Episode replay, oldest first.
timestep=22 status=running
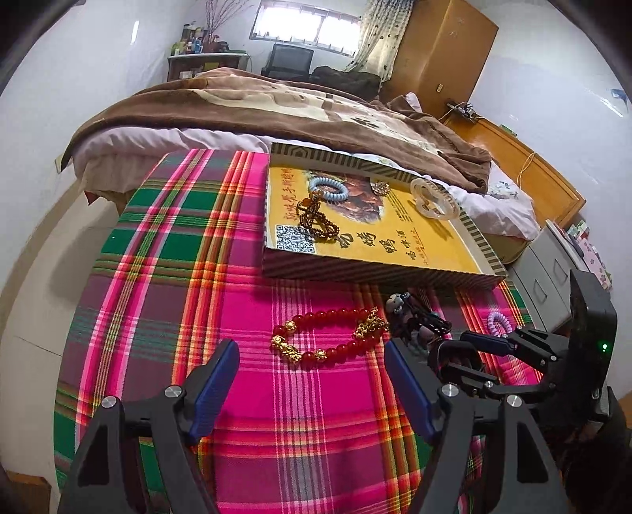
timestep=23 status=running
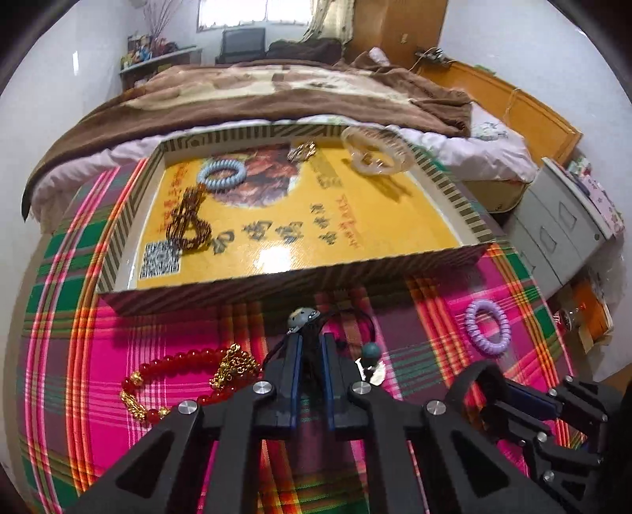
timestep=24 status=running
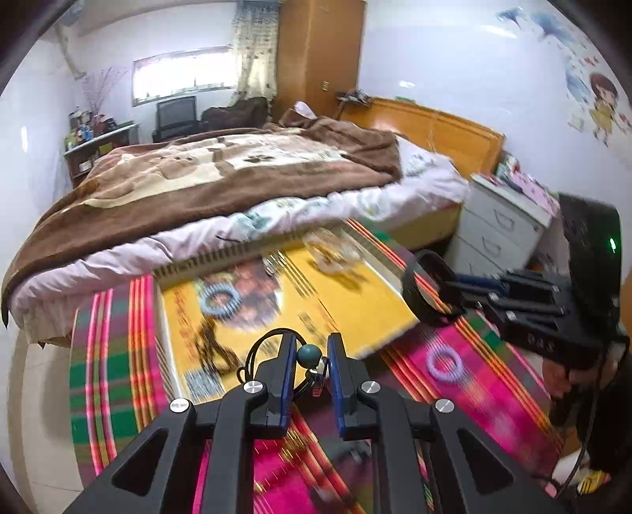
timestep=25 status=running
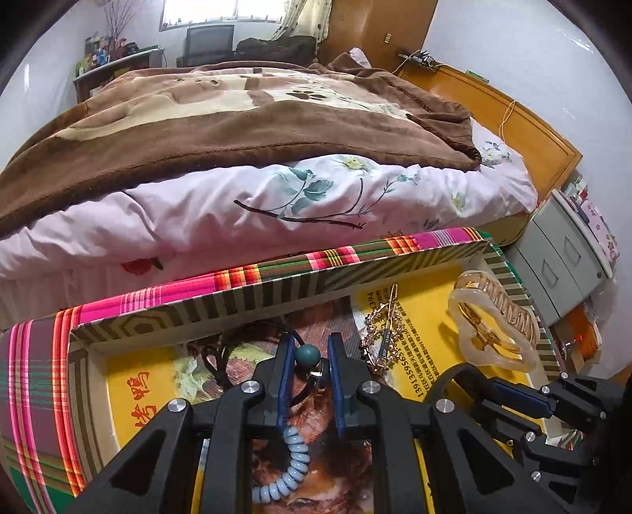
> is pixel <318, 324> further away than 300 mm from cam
No.
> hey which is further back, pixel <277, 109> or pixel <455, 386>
pixel <277, 109>
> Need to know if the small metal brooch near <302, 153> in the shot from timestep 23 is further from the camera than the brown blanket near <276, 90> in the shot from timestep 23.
No.
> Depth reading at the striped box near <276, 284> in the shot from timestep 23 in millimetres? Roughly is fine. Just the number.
147
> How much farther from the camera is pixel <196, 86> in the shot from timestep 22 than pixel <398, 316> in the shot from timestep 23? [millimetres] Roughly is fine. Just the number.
464
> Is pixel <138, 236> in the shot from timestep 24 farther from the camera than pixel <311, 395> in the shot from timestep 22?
Yes.
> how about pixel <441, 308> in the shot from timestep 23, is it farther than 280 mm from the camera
No.
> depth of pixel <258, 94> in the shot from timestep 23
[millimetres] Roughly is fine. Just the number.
590
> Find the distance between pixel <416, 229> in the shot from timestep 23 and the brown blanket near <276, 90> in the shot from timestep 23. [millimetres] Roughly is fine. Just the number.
761
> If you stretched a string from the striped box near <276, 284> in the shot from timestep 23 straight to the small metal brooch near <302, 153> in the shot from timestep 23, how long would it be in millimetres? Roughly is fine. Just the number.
202
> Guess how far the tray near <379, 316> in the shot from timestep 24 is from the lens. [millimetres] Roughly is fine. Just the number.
308
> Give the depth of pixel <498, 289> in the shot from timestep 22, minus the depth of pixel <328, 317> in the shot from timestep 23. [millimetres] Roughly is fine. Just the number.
138
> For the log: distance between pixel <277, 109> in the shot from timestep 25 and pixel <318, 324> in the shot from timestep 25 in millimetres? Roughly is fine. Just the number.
549
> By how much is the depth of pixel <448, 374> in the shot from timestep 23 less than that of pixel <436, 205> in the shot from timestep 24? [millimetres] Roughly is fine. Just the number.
740
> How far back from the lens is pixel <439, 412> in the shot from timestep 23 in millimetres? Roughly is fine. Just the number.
63
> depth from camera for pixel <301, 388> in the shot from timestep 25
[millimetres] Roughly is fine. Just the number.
119
